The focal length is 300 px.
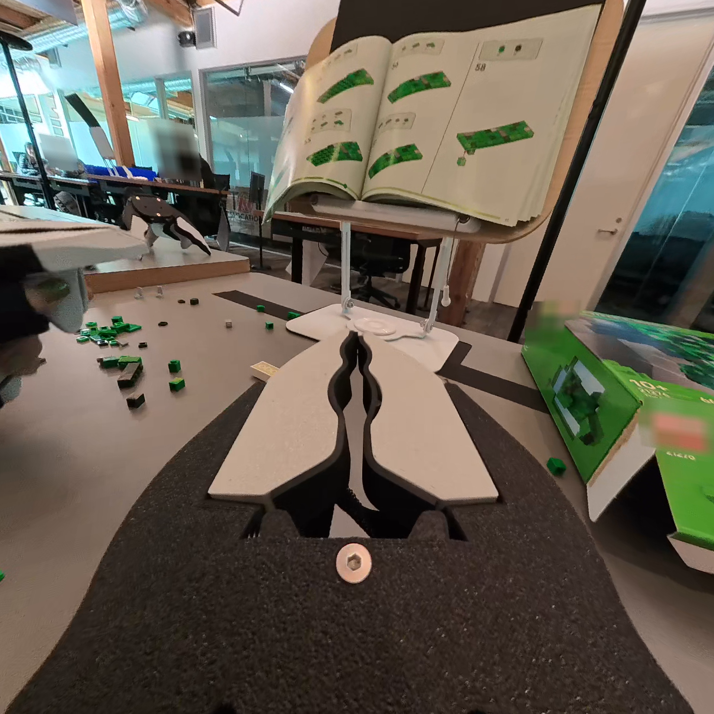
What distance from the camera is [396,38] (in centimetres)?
33.7

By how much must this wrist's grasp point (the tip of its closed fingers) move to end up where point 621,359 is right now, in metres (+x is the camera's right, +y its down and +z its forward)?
(0.212, 0.012, 0.096)

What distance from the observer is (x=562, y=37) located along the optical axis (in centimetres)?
27.4

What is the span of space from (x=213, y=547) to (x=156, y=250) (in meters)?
0.80

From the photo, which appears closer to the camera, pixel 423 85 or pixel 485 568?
pixel 485 568

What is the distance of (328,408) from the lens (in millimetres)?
85

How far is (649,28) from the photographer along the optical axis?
2.31m

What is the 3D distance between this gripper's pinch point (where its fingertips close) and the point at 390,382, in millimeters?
53

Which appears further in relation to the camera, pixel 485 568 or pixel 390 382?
pixel 390 382

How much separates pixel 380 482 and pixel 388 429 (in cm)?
1.4

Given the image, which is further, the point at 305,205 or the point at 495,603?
the point at 305,205

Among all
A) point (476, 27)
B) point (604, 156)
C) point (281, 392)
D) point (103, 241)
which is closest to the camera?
point (281, 392)

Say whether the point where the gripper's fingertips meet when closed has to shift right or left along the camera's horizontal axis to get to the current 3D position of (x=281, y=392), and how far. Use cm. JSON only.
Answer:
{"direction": "left", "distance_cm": 2.3}

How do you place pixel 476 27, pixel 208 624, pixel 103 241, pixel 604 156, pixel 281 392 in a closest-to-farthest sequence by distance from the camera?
pixel 208 624 → pixel 281 392 → pixel 103 241 → pixel 476 27 → pixel 604 156

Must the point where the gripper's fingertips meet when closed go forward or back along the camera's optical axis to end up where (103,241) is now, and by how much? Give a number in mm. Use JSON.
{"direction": "forward", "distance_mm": 36}

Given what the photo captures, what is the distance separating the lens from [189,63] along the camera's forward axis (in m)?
4.45

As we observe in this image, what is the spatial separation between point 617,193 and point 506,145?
11.593 ft

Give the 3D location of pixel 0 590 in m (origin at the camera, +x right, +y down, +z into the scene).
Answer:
(-0.154, 0.101, 0.129)

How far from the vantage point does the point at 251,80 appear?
423.0 centimetres

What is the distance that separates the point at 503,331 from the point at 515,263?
1171mm

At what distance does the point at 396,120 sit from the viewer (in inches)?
12.63

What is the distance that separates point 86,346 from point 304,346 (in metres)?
0.23

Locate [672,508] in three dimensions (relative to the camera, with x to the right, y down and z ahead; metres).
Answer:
(0.155, 0.074, 0.147)

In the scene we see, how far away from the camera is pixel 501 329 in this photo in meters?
2.69

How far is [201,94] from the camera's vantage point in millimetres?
4569

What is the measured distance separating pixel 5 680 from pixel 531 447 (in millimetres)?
311

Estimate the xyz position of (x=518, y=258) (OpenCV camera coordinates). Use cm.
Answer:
(177.9, -108.3, 329.8)
